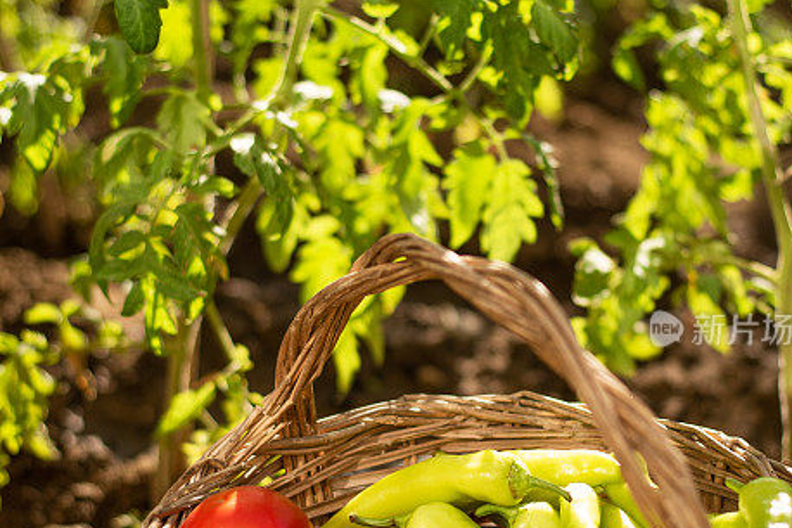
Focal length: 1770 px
Measured along its longest side, the vegetable in basket located at (467, 483) is about 7 inches.
